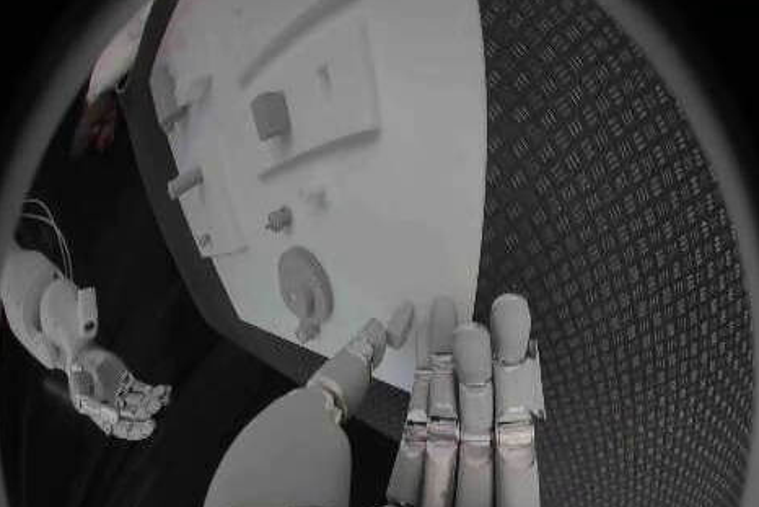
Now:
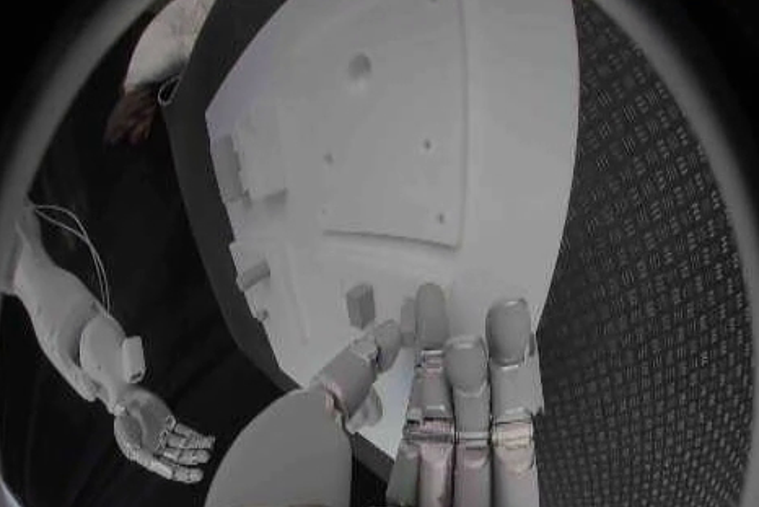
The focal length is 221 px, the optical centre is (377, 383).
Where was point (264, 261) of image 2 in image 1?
[198, 167]
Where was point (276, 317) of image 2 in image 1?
[212, 224]
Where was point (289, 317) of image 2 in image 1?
[221, 212]
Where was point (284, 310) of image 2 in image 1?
[216, 207]
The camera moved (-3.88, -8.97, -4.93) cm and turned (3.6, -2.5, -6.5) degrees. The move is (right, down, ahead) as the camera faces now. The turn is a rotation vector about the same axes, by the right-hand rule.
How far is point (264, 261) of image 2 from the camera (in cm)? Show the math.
Match in image 1: (198, 167)
Lens distortion: too large to triangulate
Depth by eye ≈ 20.4 cm
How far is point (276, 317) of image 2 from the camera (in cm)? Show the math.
Match in image 1: (212, 224)
Lens distortion: too large to triangulate
Depth by eye ≈ 25.6 cm
